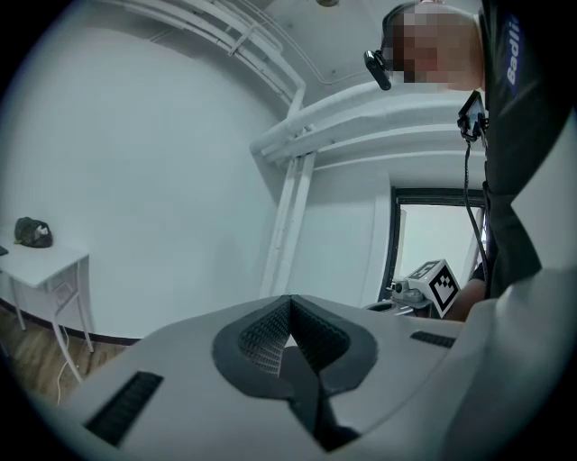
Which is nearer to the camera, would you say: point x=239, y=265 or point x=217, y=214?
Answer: point x=217, y=214
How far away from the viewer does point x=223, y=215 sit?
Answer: 119.3 cm
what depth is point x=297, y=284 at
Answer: 121.2 cm
